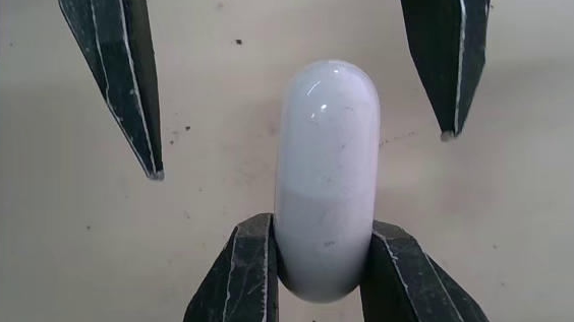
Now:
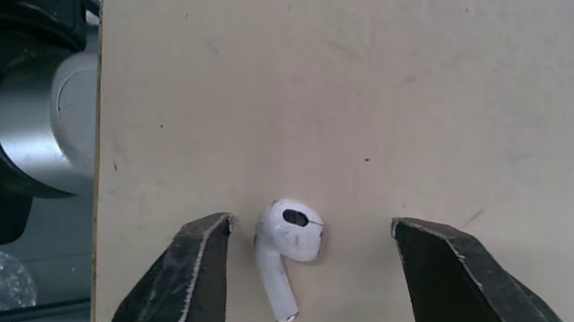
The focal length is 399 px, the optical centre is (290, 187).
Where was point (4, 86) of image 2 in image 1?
out of view
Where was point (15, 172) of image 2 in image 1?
out of view
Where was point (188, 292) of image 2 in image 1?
on the gripper
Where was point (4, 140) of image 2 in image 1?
out of view
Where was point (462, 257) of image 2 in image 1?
on the gripper
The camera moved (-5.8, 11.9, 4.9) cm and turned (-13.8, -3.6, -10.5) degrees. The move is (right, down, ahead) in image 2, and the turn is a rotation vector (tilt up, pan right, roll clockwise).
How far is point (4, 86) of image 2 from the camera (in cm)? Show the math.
Same point in image 1: out of view, so can't triangulate
Depth ≈ 22.5 cm
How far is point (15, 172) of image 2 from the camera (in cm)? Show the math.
Same point in image 1: out of view, so can't triangulate
Depth ≈ 23.2 cm
